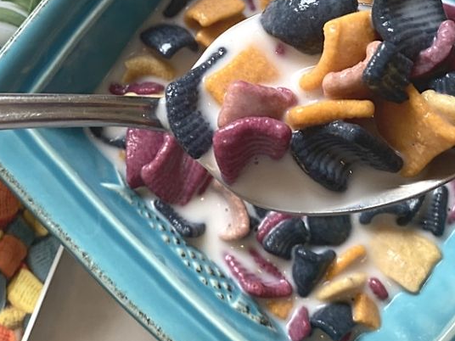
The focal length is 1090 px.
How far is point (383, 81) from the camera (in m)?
0.202
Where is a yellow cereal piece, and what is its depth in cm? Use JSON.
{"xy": [414, 131], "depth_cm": 21.1}
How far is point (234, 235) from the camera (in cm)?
24.7
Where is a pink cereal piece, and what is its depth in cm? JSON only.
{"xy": [254, 102], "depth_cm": 21.1}
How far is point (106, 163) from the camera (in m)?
0.251
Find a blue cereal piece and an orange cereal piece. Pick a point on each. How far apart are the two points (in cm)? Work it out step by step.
Blue cereal piece: at (307, 14), depth ≈ 21.8 cm
Orange cereal piece: at (328, 112), depth ≈ 20.5 cm
Offset in the image plane ≈ 2.0 cm
Depth offset = 21.8 - 20.5 = 1.3 cm
Total distance = √(offset in the image plane² + depth offset²) = √(2.0² + 1.3²) = 2.4 cm
